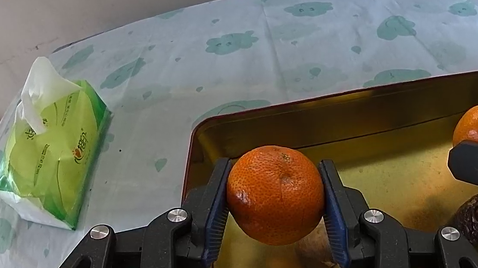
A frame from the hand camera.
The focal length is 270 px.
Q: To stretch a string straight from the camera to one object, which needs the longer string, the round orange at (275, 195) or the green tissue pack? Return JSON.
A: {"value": "the green tissue pack"}
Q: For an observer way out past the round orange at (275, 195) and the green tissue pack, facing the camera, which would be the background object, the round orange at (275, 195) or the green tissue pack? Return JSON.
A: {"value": "the round orange"}
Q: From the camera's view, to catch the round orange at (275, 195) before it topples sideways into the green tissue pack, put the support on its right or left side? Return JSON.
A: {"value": "left"}
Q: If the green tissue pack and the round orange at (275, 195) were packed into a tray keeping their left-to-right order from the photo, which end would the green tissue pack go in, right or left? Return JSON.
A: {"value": "left"}
